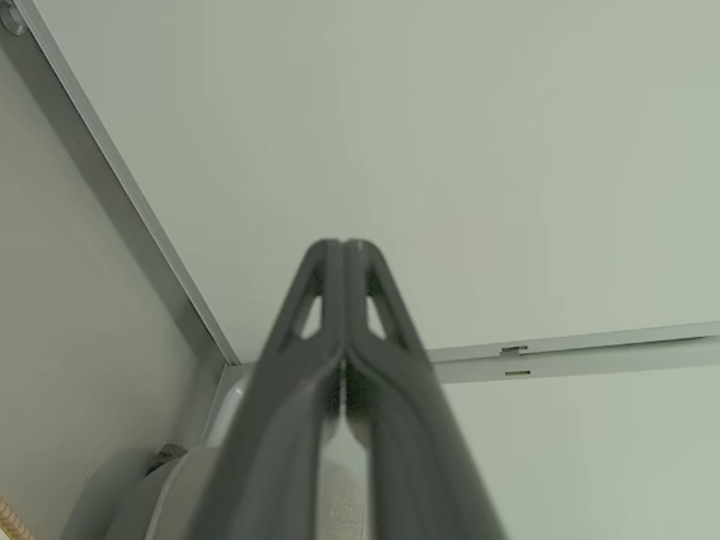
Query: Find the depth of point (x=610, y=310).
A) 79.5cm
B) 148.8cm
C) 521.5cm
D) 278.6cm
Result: A
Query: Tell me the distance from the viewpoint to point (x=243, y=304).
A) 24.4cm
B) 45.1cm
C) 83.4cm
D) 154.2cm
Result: C
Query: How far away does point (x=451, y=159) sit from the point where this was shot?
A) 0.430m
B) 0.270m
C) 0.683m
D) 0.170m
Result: C
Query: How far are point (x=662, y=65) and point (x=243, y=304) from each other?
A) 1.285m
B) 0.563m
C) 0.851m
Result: B
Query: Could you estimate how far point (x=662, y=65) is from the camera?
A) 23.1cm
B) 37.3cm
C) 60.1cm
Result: C
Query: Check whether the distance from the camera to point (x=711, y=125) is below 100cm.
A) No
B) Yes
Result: B
